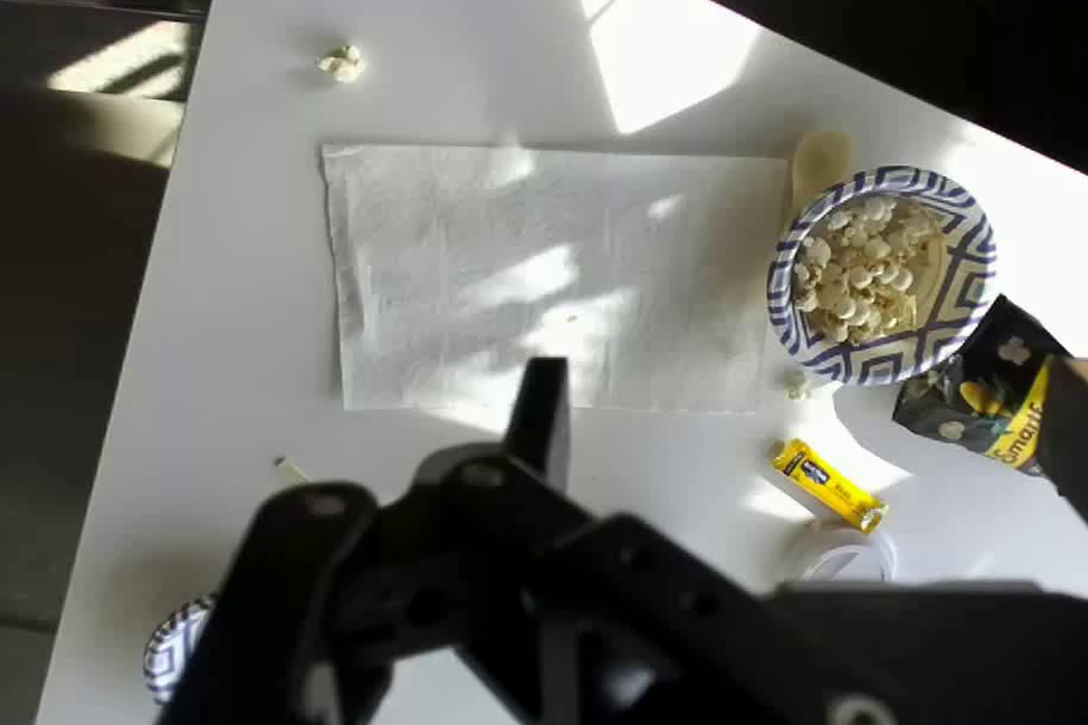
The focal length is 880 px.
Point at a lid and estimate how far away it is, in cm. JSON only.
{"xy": [846, 558], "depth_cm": 68.7}
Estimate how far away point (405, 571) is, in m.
0.11
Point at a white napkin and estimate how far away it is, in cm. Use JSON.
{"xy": [559, 275], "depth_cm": 56.9}
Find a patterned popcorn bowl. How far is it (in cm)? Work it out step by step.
Position in the image: (966, 275)
Edges: (767, 278), (995, 273)
Apparent size = √((995 - 767)² + (278 - 273)²) = 228 px
Real size ≈ 15.1 cm
Depth = focal length · real size / apparent size = 880 · 15.1 / 228 = 58.3 cm
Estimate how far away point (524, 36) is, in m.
0.51
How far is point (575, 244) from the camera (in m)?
0.56
